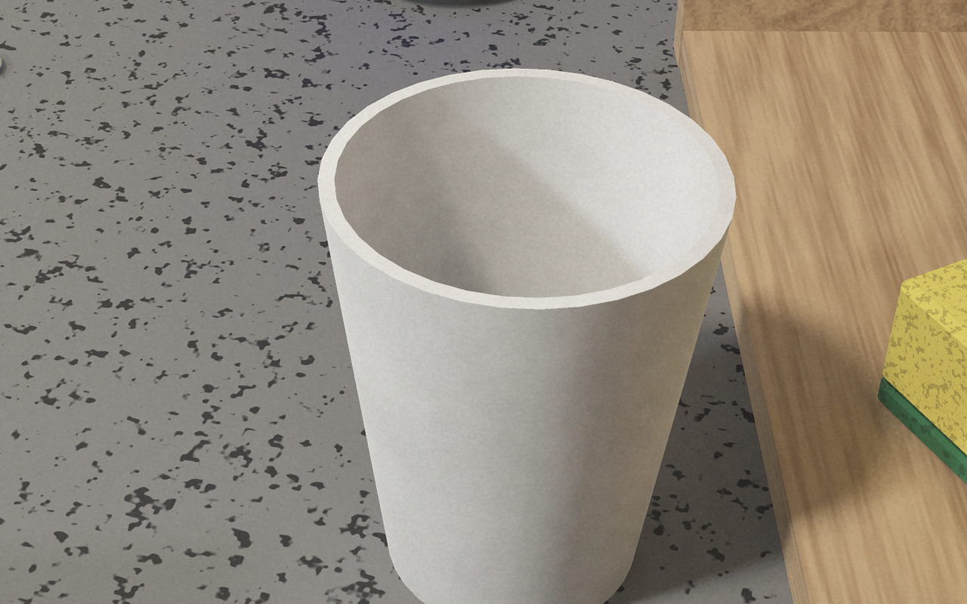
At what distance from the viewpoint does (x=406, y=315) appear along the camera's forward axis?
0.30m

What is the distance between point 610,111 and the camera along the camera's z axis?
0.35m

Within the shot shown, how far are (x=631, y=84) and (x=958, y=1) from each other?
99mm

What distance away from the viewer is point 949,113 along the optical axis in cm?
49.5

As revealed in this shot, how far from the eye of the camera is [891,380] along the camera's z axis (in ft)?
1.29

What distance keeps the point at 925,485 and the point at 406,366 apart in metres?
0.13

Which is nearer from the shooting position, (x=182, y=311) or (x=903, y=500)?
(x=903, y=500)

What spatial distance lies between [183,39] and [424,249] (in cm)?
20.7

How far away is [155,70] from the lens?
1.730 feet

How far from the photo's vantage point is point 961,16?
1.728ft

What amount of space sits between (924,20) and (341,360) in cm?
21.7

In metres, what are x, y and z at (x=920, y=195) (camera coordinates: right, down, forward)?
(0.114, -0.028, 0.463)

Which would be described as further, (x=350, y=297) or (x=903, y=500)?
(x=903, y=500)

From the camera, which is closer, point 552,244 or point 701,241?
point 701,241

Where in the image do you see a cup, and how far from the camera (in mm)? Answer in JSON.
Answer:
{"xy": [517, 386], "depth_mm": 308}

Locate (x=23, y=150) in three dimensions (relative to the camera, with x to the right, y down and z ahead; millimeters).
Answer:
(-128, -42, 493)

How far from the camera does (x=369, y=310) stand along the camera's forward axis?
31.2 centimetres

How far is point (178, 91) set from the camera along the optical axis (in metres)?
0.52
